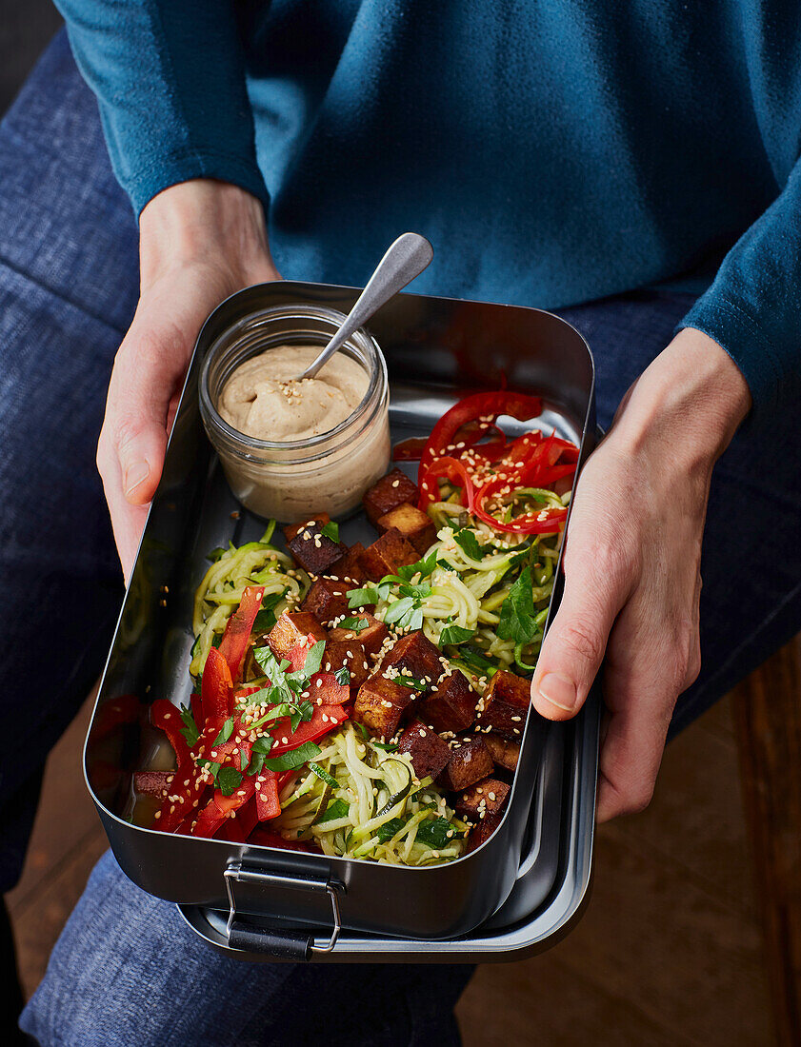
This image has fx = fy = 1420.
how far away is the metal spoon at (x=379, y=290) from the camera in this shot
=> Maybe 50.9 centimetres.
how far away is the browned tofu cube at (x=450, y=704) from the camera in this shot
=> Maybe 46.6 centimetres.
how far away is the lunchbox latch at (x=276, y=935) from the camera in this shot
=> Maybe 44.6 centimetres.
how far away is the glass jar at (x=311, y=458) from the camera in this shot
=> Maybe 49.9 centimetres.
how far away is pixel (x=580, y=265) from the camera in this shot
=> Maybe 56.0 centimetres.
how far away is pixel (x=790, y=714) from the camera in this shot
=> Maybe 68.0 centimetres.
